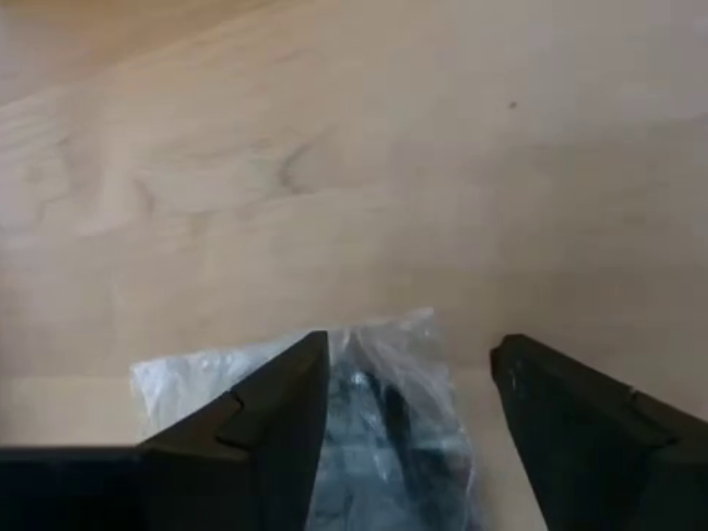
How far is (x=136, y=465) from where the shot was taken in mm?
35

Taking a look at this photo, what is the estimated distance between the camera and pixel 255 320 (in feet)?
0.426

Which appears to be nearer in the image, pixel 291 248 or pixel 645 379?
pixel 645 379

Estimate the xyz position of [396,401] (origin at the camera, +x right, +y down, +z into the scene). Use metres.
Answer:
(0.010, 0.033, 0.113)

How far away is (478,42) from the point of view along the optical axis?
0.320 feet

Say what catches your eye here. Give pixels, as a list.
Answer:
- clear plastic packet [376,397]

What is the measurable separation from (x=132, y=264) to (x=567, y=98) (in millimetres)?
126

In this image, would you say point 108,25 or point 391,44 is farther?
point 108,25

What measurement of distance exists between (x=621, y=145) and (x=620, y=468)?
60 mm

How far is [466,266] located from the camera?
0.105 meters

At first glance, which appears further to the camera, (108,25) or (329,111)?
(108,25)

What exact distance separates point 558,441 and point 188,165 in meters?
0.112

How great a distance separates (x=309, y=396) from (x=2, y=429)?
0.169m

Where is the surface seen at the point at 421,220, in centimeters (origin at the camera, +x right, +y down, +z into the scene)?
(1.5, -1.0, 10.8)

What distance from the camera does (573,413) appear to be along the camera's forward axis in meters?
0.073

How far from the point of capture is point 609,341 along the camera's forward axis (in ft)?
0.313

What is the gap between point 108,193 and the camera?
0.145 meters

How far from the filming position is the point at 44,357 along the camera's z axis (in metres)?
0.169
